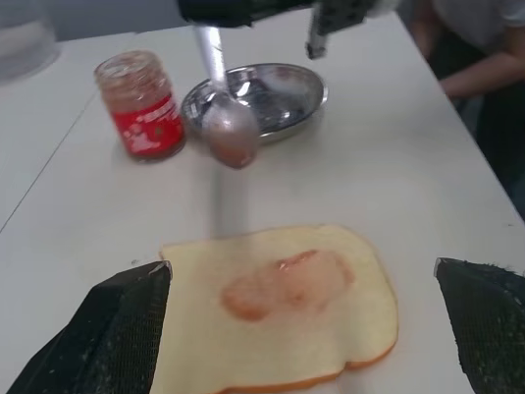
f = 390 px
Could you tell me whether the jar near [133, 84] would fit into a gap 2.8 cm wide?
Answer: No.
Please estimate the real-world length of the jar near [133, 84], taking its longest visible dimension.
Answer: 9.2 cm.
